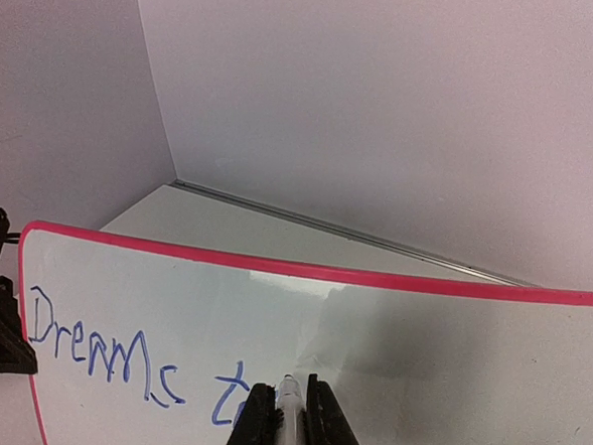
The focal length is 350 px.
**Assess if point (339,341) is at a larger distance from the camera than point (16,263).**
no

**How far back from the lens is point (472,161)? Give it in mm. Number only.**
428

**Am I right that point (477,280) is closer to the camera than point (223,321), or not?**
no

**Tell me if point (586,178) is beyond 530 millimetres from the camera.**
no

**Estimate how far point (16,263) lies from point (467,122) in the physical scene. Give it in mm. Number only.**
785

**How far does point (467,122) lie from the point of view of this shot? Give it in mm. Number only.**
402

